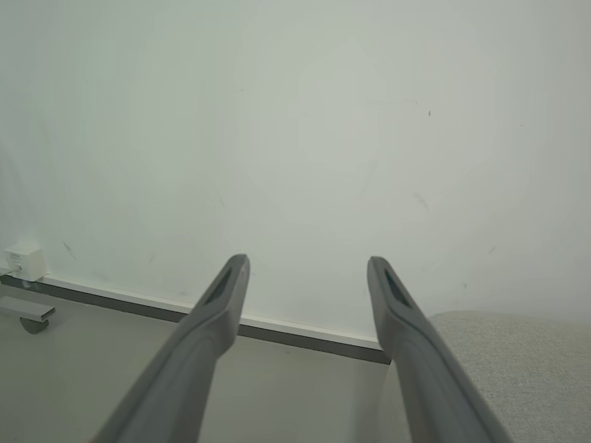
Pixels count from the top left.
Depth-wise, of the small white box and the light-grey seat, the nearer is the light-grey seat.
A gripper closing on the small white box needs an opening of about ten centimetres.
